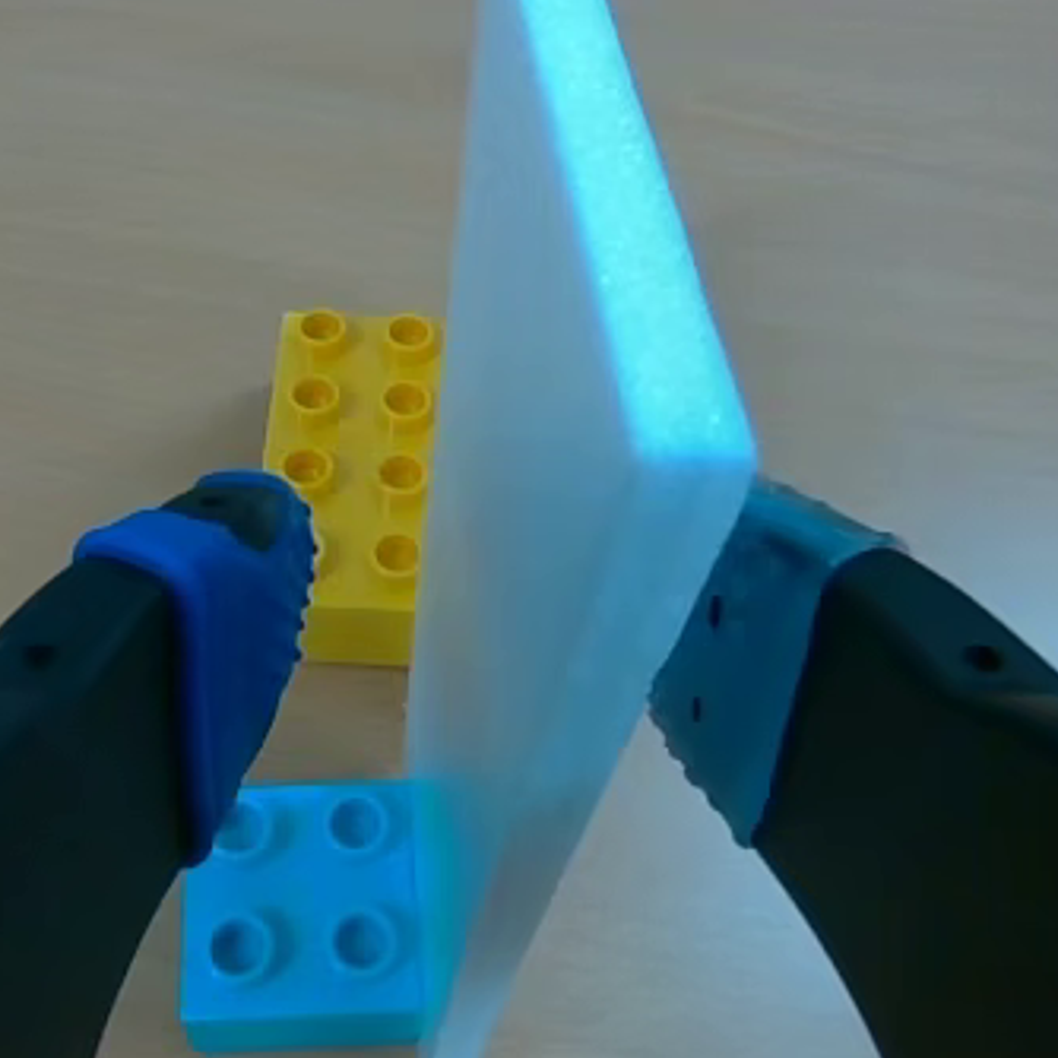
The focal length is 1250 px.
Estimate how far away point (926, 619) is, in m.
0.105
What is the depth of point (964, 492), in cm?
22.9
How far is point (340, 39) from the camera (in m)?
0.303
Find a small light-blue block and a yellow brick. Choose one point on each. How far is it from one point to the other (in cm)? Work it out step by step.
Small light-blue block: at (296, 910), depth ≈ 15.8 cm
Yellow brick: at (353, 378), depth ≈ 21.4 cm
Offset in the image plane ≈ 7.2 cm
Depth offset = 21.4 - 15.8 = 5.6 cm
Total distance = √(offset in the image plane² + depth offset²) = √(7.2² + 5.6²) = 9.1 cm
